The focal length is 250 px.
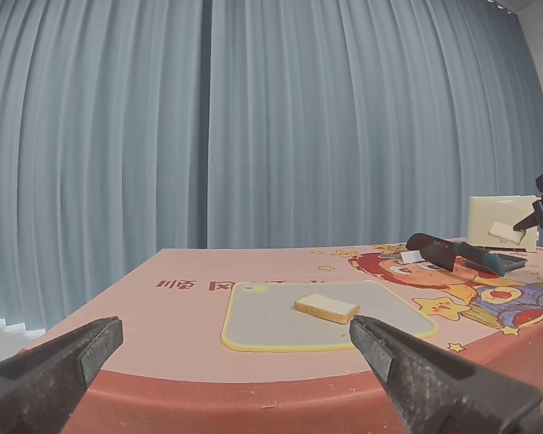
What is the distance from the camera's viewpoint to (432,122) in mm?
1326

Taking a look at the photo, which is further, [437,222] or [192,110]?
[437,222]

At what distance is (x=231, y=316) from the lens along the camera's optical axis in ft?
0.987

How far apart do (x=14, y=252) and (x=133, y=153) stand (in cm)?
105.7

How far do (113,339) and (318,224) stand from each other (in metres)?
1.242

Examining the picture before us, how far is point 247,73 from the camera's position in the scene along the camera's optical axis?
1146 millimetres

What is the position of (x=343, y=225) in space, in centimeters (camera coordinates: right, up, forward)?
(38.1, -4.6, 130.0)

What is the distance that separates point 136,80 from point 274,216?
1062 mm

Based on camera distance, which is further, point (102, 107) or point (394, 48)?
point (394, 48)

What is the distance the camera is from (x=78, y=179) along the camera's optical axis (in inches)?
42.92

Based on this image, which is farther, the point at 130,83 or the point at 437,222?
the point at 437,222

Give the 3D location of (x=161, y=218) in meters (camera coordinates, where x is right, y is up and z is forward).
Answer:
(-0.553, -0.014, 1.151)

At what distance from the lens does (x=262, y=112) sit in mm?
1212

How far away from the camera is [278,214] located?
1.268 meters

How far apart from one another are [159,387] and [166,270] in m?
0.352

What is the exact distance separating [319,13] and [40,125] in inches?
72.09

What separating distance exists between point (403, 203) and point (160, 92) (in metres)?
1.461

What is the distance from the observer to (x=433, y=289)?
1.272 feet

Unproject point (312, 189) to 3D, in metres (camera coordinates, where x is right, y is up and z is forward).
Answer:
(0.212, 0.143, 1.272)

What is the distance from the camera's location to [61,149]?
102.9cm

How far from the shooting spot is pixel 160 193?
1.140m
